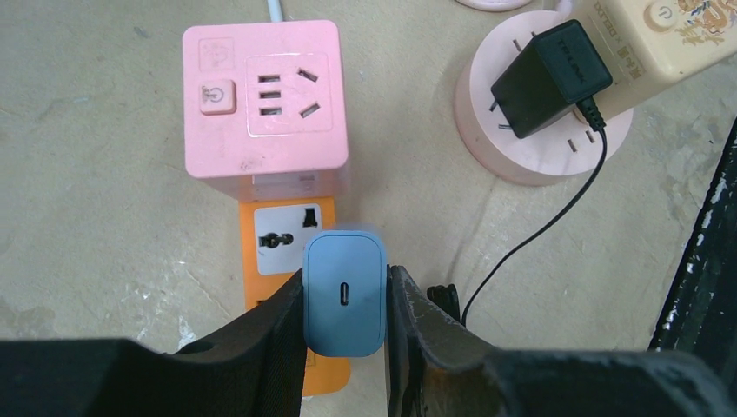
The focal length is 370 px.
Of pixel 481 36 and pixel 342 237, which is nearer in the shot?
pixel 342 237

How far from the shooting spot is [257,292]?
0.185m

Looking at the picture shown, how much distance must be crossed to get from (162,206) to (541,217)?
0.230 m

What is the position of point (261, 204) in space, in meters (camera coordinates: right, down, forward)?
(-0.057, -0.004, 0.188)

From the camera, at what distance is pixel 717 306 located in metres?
0.235

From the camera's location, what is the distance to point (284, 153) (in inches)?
5.27

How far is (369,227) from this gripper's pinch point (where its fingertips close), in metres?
0.079

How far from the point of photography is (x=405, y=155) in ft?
0.763

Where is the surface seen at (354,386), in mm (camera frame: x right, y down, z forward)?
(-12, 101, 215)

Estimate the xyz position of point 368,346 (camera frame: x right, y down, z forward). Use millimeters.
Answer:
(-2, 44, 123)

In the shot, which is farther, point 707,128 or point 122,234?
point 707,128

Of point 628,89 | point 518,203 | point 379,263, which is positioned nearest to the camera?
point 379,263

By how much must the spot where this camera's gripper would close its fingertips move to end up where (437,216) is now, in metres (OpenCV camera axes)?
(0.047, -0.021, 0.082)

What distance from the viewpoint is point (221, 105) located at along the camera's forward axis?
13.2 centimetres

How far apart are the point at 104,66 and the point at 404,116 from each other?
7.25 inches

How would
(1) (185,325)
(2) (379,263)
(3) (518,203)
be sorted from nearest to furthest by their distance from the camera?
(2) (379,263), (1) (185,325), (3) (518,203)

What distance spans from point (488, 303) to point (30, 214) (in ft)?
0.887

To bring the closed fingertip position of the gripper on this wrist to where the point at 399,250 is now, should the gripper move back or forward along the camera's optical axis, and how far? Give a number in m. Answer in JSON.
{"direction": "forward", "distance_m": 0.077}

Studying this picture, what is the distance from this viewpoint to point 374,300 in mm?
122

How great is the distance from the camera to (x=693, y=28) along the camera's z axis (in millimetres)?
158

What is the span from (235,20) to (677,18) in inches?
9.16

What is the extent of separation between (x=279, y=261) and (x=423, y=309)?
4.21 inches

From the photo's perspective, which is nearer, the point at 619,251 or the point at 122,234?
the point at 122,234

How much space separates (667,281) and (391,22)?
9.65 inches

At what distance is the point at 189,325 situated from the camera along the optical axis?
21.1cm

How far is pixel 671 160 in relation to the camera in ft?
0.814

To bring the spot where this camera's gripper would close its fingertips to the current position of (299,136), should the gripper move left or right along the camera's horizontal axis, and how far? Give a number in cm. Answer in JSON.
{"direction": "left", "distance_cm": 1.9}
